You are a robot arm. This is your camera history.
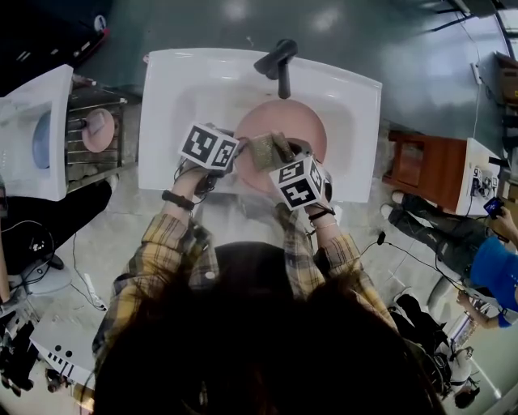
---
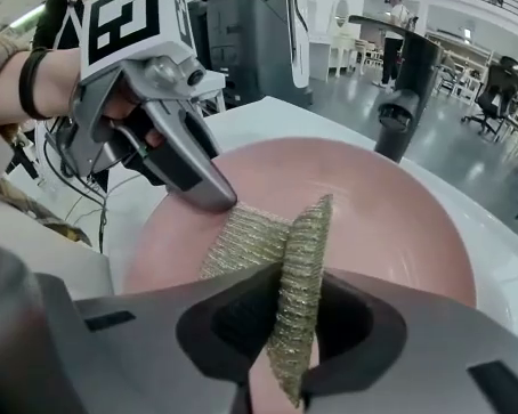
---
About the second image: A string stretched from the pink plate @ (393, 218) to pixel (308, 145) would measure 9.5 cm.
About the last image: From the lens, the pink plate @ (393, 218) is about 11.6 cm away.
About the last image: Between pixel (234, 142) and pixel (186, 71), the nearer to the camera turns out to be pixel (186, 71).
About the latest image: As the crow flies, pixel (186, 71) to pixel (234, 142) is 19.4 cm.
